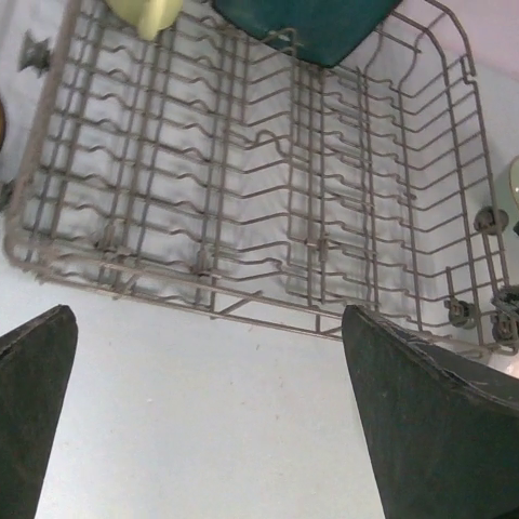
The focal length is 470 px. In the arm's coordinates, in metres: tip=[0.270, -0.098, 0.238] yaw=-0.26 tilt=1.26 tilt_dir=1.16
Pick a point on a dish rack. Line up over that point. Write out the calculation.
Dish rack: pixel (251, 186)
Spot straight below the gripper: (80, 382)
Error right in the image: about 0.151 m
Error up in the image: about 0.196 m
Image right, in the arm's axes = (cos(yaw), sin(yaw)) = (cos(-0.26), sin(-0.26)) = (0.966, -0.257)
Image up, in the arm's axes = (-sin(yaw), cos(yaw)) = (0.257, 0.966)
Move = error right * image right + error up * image up = 0.151 * (0.966, -0.257) + 0.196 * (0.257, 0.966) = (0.196, 0.151) m
Target = tip + move = (0.270, -0.098) + (0.196, 0.151) = (0.466, 0.053) m
Distance to move = sqrt(0.196^2 + 0.151^2) = 0.247 m
Lined up already (within 0.02 m)? 0.247 >= 0.02, so no
